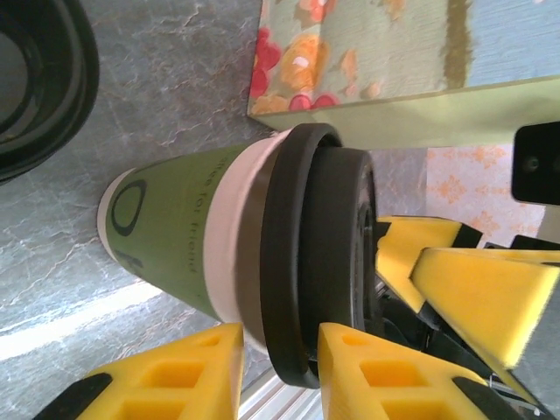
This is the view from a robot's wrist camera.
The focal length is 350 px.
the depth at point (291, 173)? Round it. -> 10 cm.
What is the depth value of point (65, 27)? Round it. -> 11 cm.
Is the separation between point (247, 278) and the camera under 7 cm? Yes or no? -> No.
